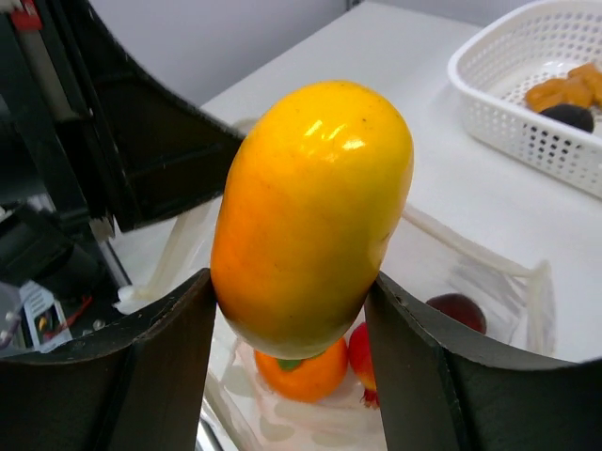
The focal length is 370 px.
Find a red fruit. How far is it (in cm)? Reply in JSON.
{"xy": [360, 357], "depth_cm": 30.3}
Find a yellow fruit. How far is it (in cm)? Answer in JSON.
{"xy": [321, 174], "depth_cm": 8.9}
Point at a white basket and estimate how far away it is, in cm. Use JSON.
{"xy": [546, 38], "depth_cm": 50.3}
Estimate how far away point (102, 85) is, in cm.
14.1
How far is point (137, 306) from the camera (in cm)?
44.4
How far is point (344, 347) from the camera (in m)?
0.32
